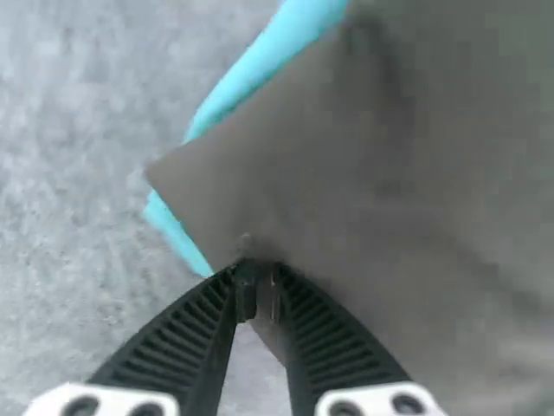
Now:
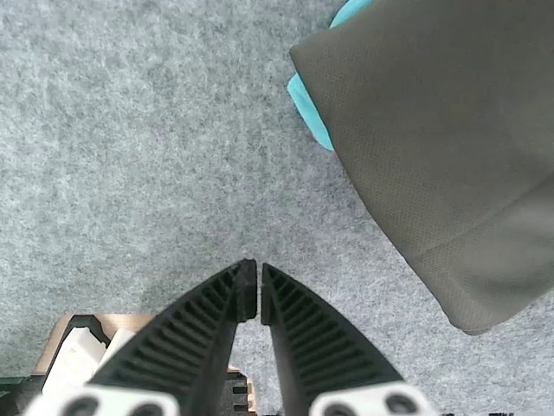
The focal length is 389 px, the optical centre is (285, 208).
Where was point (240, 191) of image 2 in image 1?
[127, 320]
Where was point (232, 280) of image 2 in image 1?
on the gripper
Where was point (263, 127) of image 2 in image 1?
[140, 247]
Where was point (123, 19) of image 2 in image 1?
out of view
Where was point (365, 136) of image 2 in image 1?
hidden
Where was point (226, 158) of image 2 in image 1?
[102, 286]
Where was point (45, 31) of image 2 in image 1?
out of view
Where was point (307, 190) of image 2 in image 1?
hidden
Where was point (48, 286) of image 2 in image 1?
out of view
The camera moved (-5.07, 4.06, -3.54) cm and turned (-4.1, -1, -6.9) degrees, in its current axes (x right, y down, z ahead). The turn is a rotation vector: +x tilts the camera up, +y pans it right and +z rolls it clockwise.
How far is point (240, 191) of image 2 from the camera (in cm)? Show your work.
Same point in image 1: (127, 320)
Lens distortion: small
Corrected for the turn = (127, 320) rotated by (4.1, 1, 6.9) degrees = (127, 271)
Parallax in x = 127 − 240 = -113 px
Pixels from centre = 127 − 285 = -158 px
Depth = (focal length × move right − pixels from centre × move ahead) ÷ parallax = (389 × (-5.07) − (-158) × (-3.54)) ÷ (-113) = (-1972.23 − 559.32) ÷ (-113) = -2531.55 ÷ (-113) = 22.4 cm
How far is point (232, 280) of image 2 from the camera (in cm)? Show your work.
Same point in image 1: it moves with the camera, so can't triangulate
Depth by eye ≈ 12.3 cm
